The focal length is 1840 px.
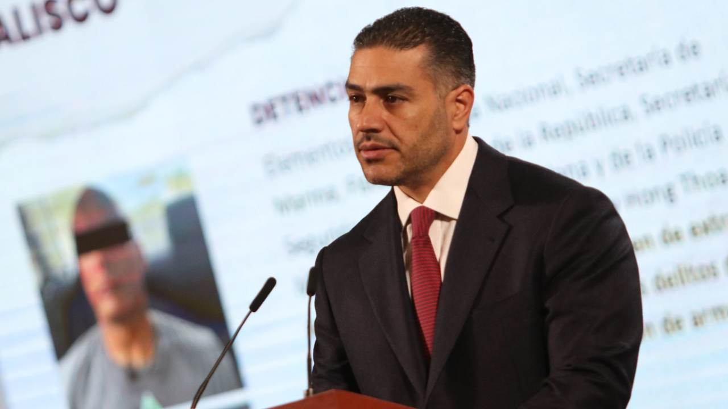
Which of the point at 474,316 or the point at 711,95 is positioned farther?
the point at 711,95

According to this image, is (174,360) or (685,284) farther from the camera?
(174,360)

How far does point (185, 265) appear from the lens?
29.7ft

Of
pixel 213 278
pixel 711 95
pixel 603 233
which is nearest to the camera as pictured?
pixel 603 233

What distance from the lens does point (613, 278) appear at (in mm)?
4055

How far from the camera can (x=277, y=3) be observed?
28.5 ft

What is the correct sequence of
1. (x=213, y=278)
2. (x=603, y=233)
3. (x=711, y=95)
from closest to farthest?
(x=603, y=233)
(x=711, y=95)
(x=213, y=278)

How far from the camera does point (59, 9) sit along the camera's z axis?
953cm

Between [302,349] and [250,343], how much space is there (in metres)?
0.32

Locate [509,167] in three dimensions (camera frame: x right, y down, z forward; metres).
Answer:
(0.36, -0.09, 4.50)

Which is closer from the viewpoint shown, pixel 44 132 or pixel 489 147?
pixel 489 147

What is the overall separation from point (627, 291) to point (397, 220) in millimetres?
784

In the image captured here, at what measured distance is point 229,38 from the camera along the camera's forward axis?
350 inches

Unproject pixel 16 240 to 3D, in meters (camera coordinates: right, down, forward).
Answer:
(-1.82, 0.19, 9.66)

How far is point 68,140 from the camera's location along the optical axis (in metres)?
9.51

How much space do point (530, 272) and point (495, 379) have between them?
255 mm

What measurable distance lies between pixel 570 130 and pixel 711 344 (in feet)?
3.47

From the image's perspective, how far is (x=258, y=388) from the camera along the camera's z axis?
8.80 m

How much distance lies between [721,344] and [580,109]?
1117 mm

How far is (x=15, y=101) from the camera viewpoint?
9750 mm

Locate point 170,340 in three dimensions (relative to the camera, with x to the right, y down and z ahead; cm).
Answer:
(-97, 68, 920)

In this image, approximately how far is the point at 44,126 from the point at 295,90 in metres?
1.71

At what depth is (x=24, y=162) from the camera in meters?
9.65
